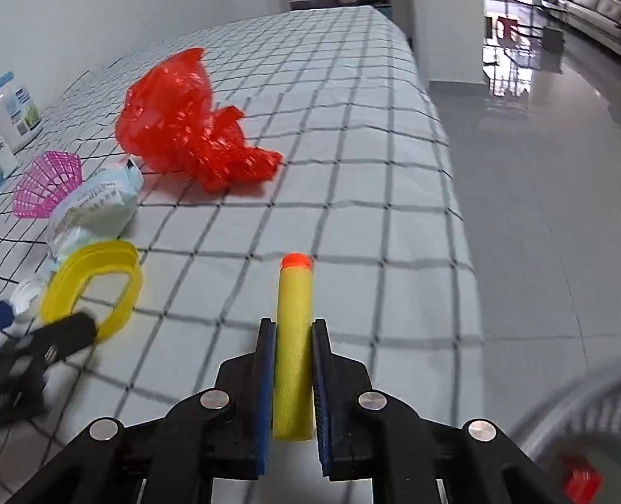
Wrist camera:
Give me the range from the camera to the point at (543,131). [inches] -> 61.4
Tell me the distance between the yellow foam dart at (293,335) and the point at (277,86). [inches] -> 14.3
